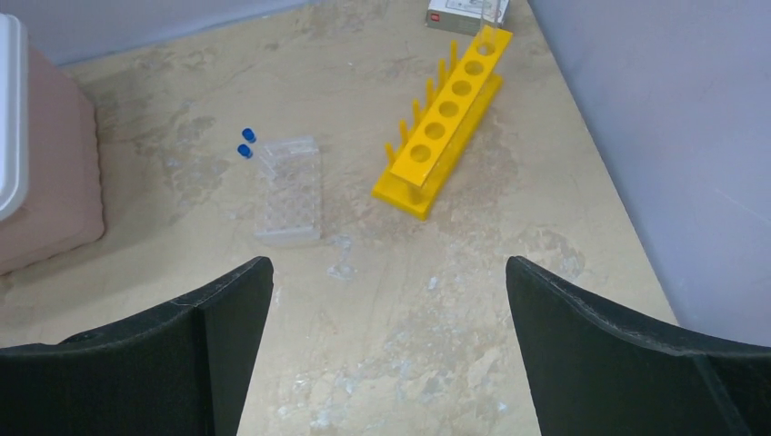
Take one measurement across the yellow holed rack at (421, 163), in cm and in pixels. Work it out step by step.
Real size ≈ 24.4 cm
Edge pixels: (392, 205), (492, 28)
Size in the image = √((492 − 392)² + (205 − 28)²) = 203 px
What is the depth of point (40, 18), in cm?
59.8
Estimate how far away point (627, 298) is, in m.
0.436
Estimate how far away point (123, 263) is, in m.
0.517
